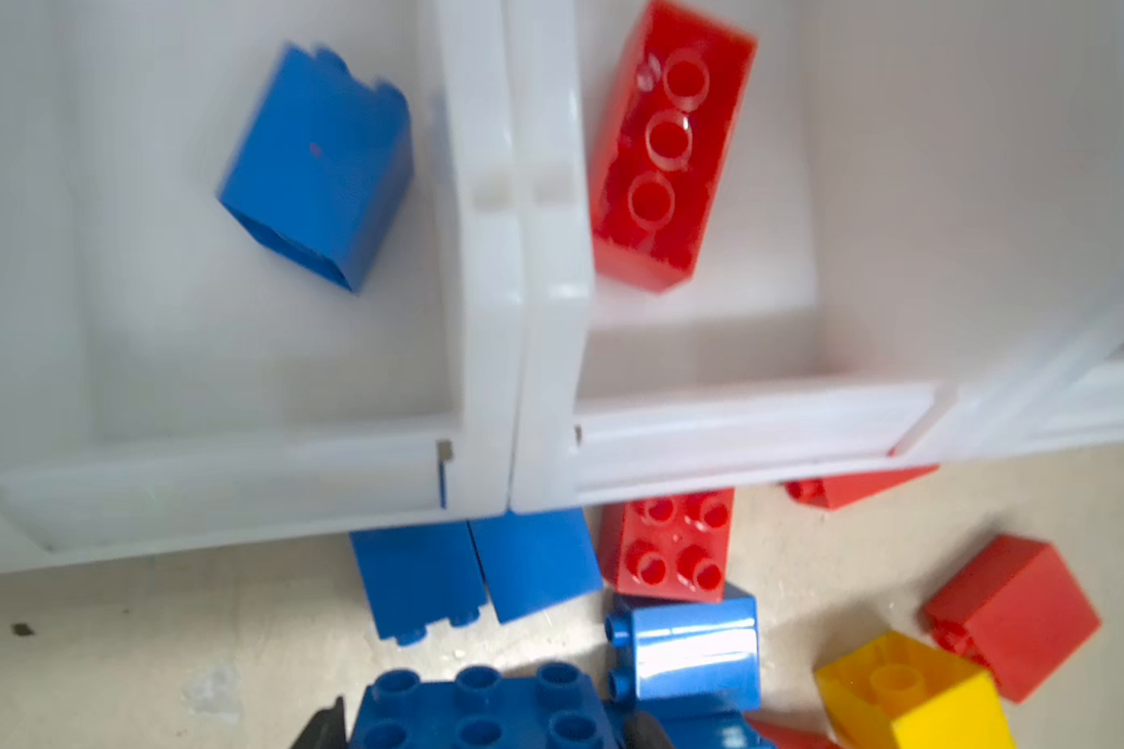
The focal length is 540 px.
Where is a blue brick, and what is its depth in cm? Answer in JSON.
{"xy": [535, 548], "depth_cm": 15.2}
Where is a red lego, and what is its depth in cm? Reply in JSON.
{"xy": [670, 118], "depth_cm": 14.2}
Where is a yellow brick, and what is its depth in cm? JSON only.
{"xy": [912, 703], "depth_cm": 15.0}
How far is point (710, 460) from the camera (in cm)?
13.4
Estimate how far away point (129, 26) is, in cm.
14.8
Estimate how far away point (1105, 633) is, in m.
0.187
